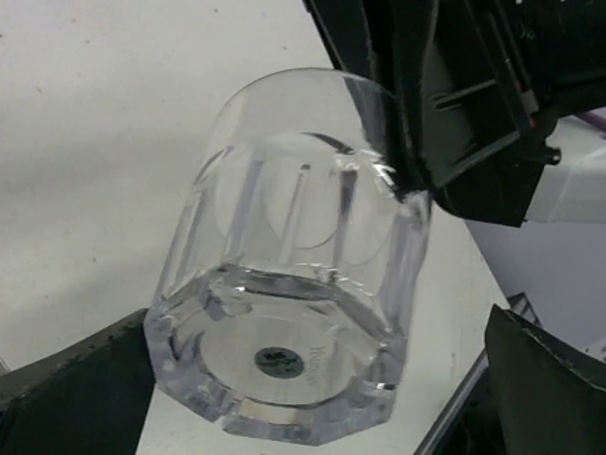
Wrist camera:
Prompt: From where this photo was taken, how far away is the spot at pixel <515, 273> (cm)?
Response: 86 cm

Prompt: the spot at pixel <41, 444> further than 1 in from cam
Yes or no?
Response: Yes

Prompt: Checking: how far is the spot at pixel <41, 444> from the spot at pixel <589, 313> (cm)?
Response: 88 cm

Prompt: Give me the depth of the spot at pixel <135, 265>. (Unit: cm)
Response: 43 cm

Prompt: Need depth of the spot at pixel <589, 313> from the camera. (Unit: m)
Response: 0.81 m

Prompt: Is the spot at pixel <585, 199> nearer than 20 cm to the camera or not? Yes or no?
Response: No

